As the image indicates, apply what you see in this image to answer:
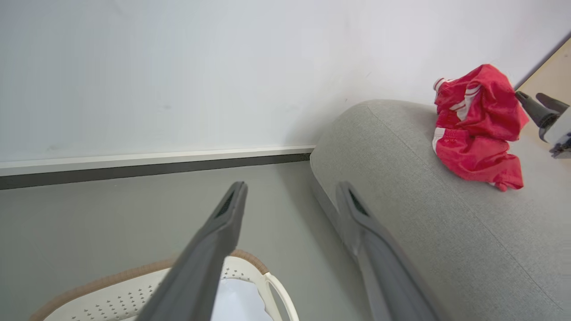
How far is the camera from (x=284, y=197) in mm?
658

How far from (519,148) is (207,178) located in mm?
813

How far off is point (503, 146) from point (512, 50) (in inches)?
33.74

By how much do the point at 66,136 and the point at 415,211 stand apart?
0.662 meters

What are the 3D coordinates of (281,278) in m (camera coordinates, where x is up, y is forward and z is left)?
(-0.246, 0.487, 0.010)

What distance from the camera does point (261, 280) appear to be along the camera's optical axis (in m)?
0.338

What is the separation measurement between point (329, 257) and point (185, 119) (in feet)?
1.607

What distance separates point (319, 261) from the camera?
55.1cm

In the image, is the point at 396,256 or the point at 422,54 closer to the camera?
the point at 396,256

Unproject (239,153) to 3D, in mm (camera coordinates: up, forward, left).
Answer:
(46, 620, 132)

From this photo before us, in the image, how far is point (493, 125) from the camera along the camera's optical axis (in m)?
0.358

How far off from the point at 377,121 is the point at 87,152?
0.612 m

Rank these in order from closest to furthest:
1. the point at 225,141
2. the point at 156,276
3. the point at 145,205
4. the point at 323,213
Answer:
the point at 156,276
the point at 145,205
the point at 225,141
the point at 323,213

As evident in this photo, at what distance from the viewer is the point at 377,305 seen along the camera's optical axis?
0.062 meters

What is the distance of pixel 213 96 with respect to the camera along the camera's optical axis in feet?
1.535

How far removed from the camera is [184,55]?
0.383 m

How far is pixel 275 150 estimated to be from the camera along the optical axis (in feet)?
2.258

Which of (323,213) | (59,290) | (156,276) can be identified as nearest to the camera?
(156,276)

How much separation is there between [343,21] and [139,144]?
1.718 ft

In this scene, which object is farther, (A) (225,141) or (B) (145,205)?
(A) (225,141)

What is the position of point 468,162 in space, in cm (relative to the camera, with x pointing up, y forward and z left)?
(1.2, 35.0, -30.0)

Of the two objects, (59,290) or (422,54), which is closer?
(59,290)

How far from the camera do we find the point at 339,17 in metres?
0.454
